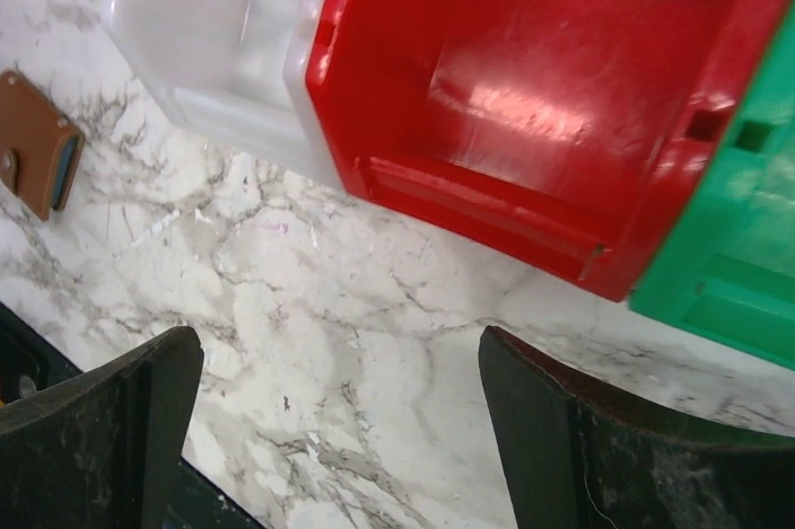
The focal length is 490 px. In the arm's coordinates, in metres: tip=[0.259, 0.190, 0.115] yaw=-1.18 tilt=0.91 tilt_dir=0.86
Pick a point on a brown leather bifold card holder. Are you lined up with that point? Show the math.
Brown leather bifold card holder: at (31, 151)
Where the gripper would land if lowered straight down: (452, 296)
Offset right in the image ≈ -0.327 m
Offset up in the image ≈ 0.097 m
Image right, in the arm's axes = (cos(yaw), sin(yaw)) = (cos(-1.18), sin(-1.18)) = (0.381, -0.925)
Image up, in the arm's axes = (-sin(yaw), cos(yaw)) = (0.925, 0.381)
Move = offset right * image right + offset up * image up = -0.327 * (0.381, -0.925) + 0.097 * (0.925, 0.381) = (-0.035, 0.339) m
New position = tip + move = (0.259, 0.190) + (-0.035, 0.339) = (0.224, 0.529) m
Distance to move = sqrt((-0.035)^2 + 0.339^2) = 0.341 m
Lined up (within 0.02 m)? 0.341 >= 0.02, so no
